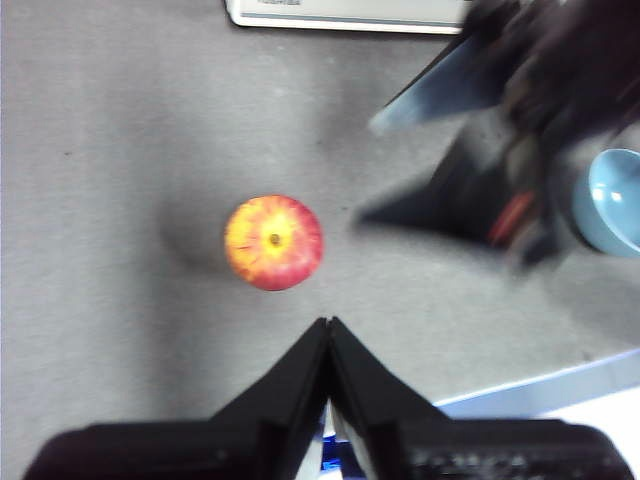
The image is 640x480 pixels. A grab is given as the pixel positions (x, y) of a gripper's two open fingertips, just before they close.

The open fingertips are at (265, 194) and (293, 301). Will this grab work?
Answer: Yes

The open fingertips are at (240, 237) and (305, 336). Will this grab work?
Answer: No

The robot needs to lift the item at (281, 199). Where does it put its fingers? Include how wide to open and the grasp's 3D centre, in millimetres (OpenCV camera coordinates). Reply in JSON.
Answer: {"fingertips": [[218, 220], [325, 273]], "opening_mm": 90, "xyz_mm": [-41, 5, 344]}

